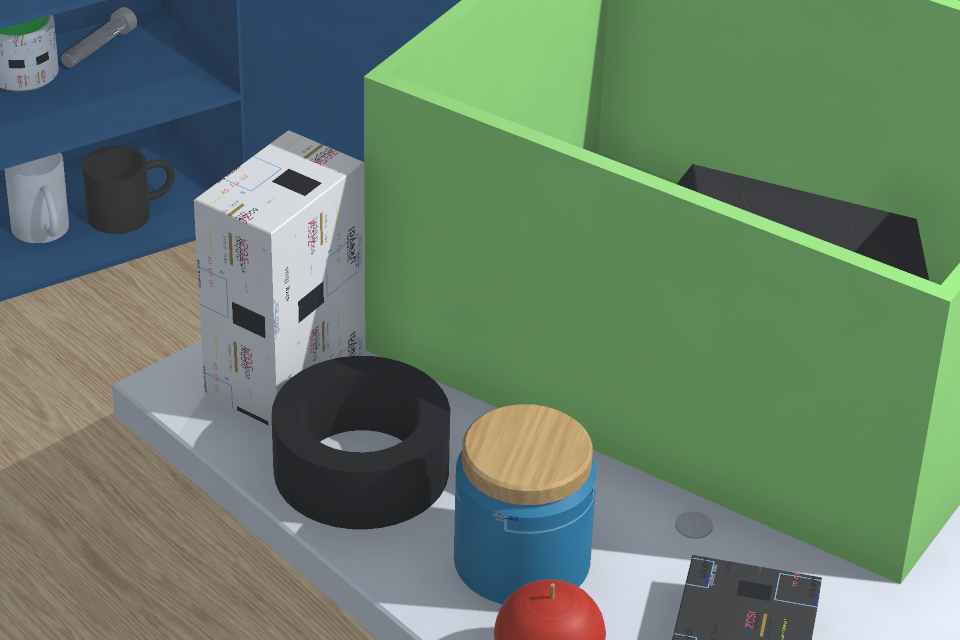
closest between pixel (x=920, y=273) and the jar near (x=523, y=500):
the jar near (x=523, y=500)
pixel (x=937, y=429) distance from lens:
1.50 meters
Euclidean the jar near (x=523, y=500)–the coin near (x=694, y=525):
0.16 meters
3D distance between pixel (x=920, y=273) and the box near (x=280, y=270):
0.44 meters
depth to the box near (x=280, y=270):
1.59 meters
